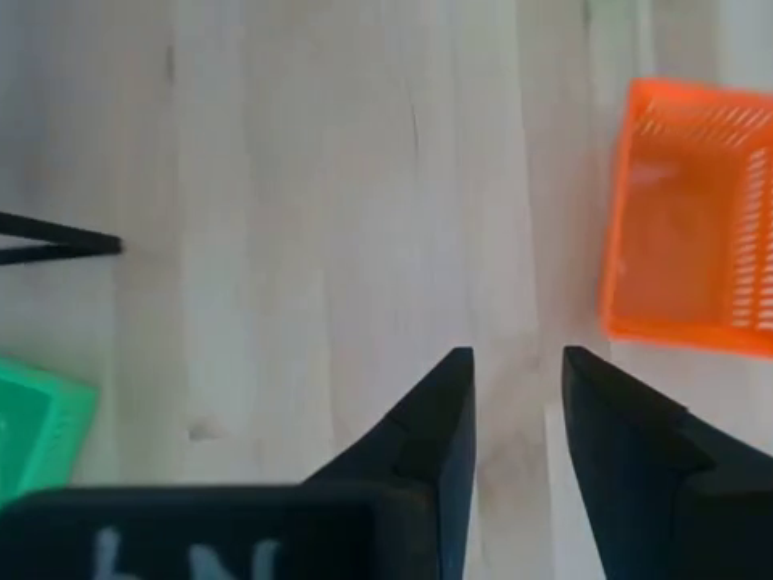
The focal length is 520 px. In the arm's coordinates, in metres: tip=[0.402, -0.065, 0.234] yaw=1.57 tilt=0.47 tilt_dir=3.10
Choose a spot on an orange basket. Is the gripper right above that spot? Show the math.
Orange basket: pixel (704, 218)
Going straight down, the gripper lands at: (469, 353)
Error right in the picture ≈ 0.162 m
Error up in the picture ≈ 0.093 m
Picture right, in the arm's axes = (cos(yaw), sin(yaw)) = (cos(1.57), sin(1.57)) = (0.001, 1.000)
Picture up, in the arm's axes = (-sin(yaw), cos(yaw)) = (-1.000, 0.001)
Move = error right * picture right + error up * picture up = 0.162 * (0.001, 1.000) + 0.093 * (-1.000, 0.001) = (-0.093, 0.162) m
New position = tip + move = (0.402, -0.065) + (-0.093, 0.162) = (0.309, 0.097) m
Distance to move = sqrt((-0.093)^2 + 0.162^2) = 0.187 m
Lined up (within 0.02 m)? 0.187 >= 0.02, so no
